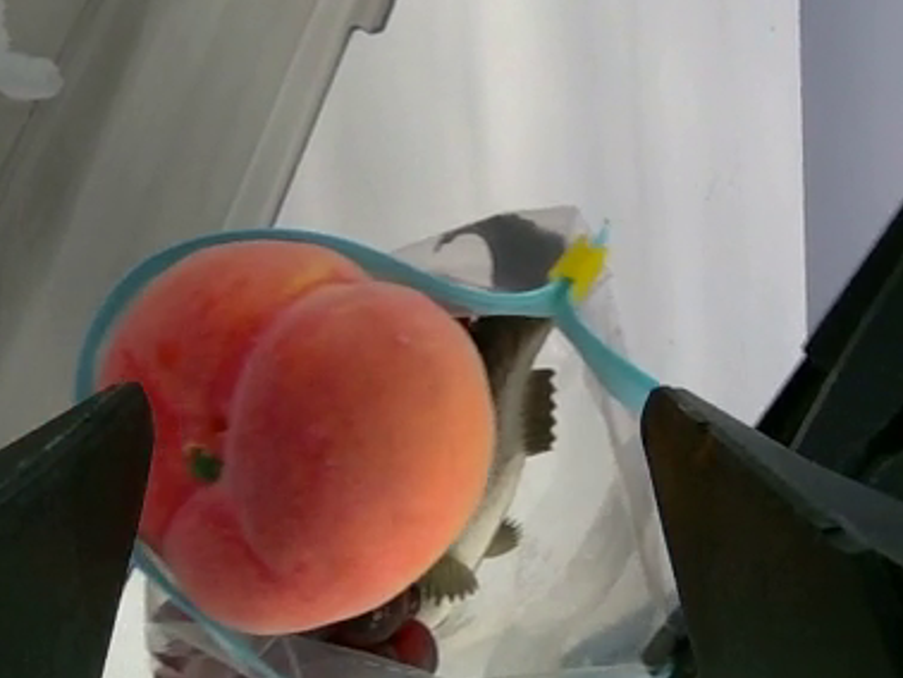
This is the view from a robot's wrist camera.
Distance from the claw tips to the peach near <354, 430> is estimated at 0.3 in.
